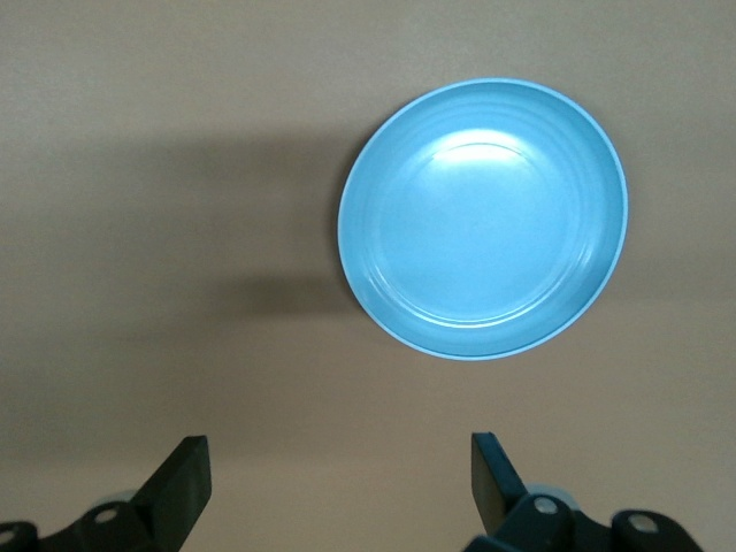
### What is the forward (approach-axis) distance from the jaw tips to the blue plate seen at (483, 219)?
0.165 m

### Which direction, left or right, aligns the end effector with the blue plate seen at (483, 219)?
Right

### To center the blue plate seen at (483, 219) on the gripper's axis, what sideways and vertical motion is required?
0.093 m right, 0.083 m up

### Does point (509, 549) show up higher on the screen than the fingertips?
No

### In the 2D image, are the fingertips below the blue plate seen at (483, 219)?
Yes

